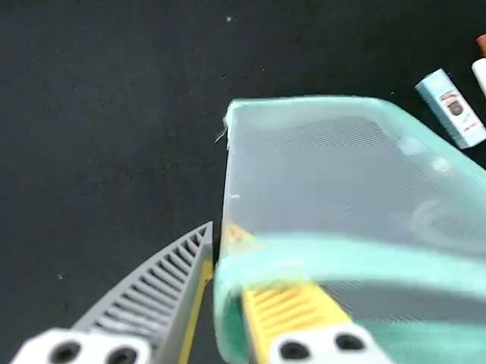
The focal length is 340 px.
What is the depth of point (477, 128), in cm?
24.5
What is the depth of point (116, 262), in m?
0.30
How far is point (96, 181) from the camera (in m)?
0.31
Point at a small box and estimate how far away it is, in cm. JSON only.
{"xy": [437, 90], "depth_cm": 24.9}
